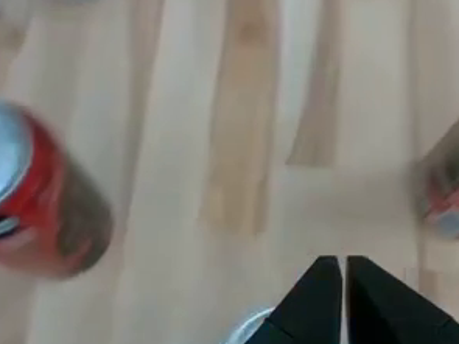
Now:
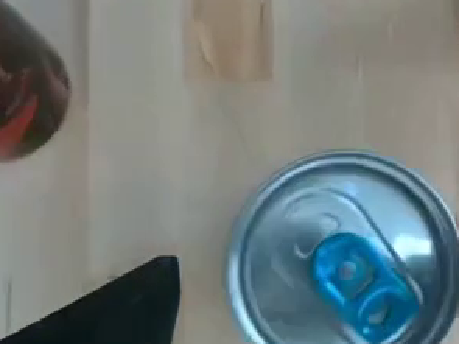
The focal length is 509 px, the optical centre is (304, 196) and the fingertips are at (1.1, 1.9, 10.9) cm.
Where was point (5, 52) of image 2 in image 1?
[82, 209]
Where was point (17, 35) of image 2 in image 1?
[90, 198]
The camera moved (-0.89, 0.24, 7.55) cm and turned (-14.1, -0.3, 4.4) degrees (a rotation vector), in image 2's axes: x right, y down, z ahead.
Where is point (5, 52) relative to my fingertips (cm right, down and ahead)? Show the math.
In image 1: (82, 209)
Lens distortion: small
With the camera's turn undone = (82, 209) rotated by (14.1, 0.3, -4.4) degrees = (78, 100)
Disparity in x = 78 - 5 = 73 px
Pixels from centre = 78 - 304 = -226 px
Depth = (focal length · move right - pixels from centre · move ahead) / disparity = (509 · (-0.89) - (-226) · 7.55) / 73 = (-453.01 - (-1706.3)) / 73 = 1253.29 / 73 = 17.2 cm
Right of the camera ≈ -10.2 cm
Down from the camera ≈ -5.0 cm
Offset = (right, down, depth) - fingertips = (-10.2, -5.0, 17.2) - (1.1, 1.9, 10.9) = (-11.3, -6.9, 6.3) cm
Is that point where the fingertips would close? no
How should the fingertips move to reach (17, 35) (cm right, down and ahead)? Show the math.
In image 1: (90, 198)
Lens distortion: small
With the camera's turn undone = (90, 198) rotated by (14.1, 0.3, -4.4) degrees = (84, 88)
Disparity in x = 84 - 17 = 67 px
Pixels from centre = 84 - 304 = -220 px
Depth = (focal length · move right - pixels from centre · move ahead) / disparity = (509 · (-0.89) - (-220) · 7.55) / 67 = (-453.01 - (-1661)) / 67 = 1207.99 / 67 = 18.0 cm
Right of the camera = (x - centre x) · depth / focal length = (17 - 304) · 18.0 / 509 = -10.1 cm
Down from the camera = (y - centre y) · depth / focal length = (35 - 196) · 18.0 / 509 = -5.7 cm
Offset = (right, down, depth) - fingertips = (-10.1, -5.7, 18.0) - (1.1, 1.9, 10.9) = (-11.2, -7.6, 7.1) cm
Is that point where the fingertips would close? no
